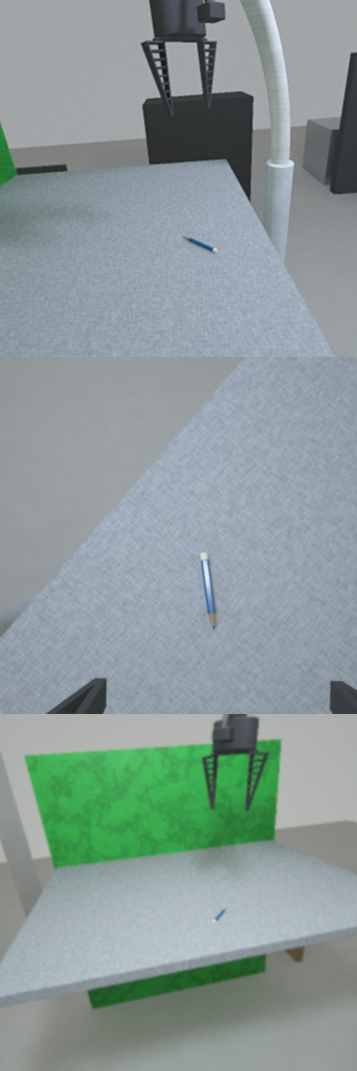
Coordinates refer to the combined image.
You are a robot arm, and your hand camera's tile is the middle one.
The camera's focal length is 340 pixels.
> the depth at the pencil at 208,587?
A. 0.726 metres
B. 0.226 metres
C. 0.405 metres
C
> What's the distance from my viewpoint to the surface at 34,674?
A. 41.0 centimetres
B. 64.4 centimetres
A
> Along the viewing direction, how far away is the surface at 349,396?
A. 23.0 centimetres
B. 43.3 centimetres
B
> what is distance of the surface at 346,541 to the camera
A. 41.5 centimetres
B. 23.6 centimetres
A
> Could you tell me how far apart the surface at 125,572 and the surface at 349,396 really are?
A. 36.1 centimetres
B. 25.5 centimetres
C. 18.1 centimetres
A
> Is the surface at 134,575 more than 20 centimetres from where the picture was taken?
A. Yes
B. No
A
